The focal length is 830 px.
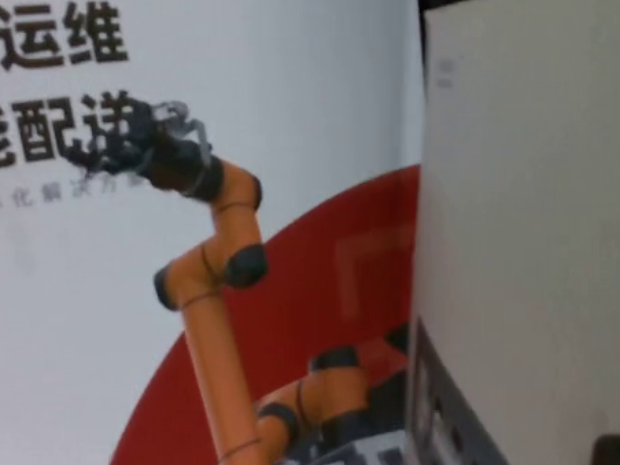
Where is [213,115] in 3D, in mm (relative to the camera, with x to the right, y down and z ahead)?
(-32, -39, 278)

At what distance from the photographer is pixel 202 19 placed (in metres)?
0.28

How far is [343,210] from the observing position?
1.006ft

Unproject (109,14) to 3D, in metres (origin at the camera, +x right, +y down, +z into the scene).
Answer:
(-0.062, -0.067, 0.259)

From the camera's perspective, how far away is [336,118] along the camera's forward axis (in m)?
0.30

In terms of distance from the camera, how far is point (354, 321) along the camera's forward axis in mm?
315

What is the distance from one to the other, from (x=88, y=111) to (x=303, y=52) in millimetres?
80

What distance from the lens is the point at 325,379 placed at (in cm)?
31.2

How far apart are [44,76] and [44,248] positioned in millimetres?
52

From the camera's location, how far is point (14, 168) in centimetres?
24.8

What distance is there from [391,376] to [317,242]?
6.7 centimetres

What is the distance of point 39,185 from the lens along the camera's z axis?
9.90 inches

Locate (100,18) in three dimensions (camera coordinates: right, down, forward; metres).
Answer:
(-0.064, -0.065, 0.258)

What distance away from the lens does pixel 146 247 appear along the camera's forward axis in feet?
0.88

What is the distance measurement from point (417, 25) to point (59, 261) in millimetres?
160

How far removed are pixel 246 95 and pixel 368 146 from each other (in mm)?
53

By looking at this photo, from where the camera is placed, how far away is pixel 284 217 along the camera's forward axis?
29.5 cm

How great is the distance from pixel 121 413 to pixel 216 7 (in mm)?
137
